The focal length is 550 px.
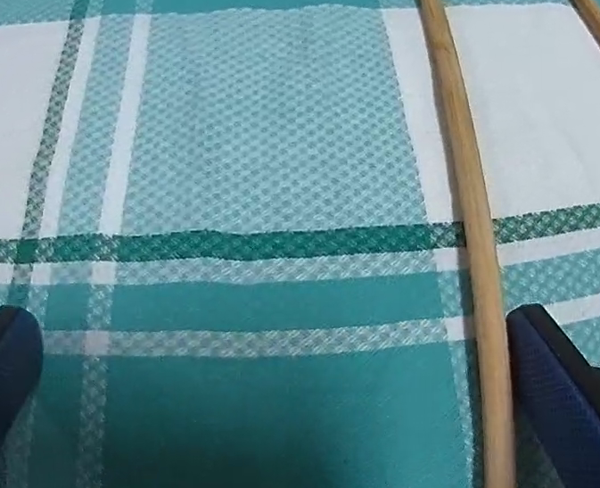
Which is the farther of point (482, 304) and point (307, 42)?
point (307, 42)

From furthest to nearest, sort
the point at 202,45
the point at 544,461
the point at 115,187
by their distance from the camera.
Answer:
the point at 202,45 → the point at 115,187 → the point at 544,461

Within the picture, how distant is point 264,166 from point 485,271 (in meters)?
0.057

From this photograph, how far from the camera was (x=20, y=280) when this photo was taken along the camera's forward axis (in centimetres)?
11.6

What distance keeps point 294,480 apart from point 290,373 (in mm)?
22

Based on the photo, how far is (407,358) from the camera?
0.368 feet

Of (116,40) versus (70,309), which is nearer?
(70,309)

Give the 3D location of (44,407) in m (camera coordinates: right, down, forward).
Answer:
(-0.053, 0.036, 0.104)

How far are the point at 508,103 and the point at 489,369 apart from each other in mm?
74

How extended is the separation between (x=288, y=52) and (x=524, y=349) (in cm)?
9.9

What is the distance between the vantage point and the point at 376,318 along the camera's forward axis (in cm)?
11.6

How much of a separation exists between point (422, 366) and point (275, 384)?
0.030 metres

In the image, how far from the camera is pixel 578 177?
131mm

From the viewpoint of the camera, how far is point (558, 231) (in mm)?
125

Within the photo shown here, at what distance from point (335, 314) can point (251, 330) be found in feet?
0.058

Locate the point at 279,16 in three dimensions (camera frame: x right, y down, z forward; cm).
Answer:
(-0.6, -6.7, 15.3)

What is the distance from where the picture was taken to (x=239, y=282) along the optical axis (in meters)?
0.119

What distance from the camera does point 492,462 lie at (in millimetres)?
101

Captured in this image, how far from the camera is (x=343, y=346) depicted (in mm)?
113

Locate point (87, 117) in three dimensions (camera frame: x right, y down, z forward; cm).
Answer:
(-5.7, -3.3, 13.6)

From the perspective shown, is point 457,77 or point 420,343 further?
point 457,77

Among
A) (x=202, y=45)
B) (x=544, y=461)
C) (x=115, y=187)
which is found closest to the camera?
(x=544, y=461)

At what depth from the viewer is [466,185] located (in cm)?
12.8
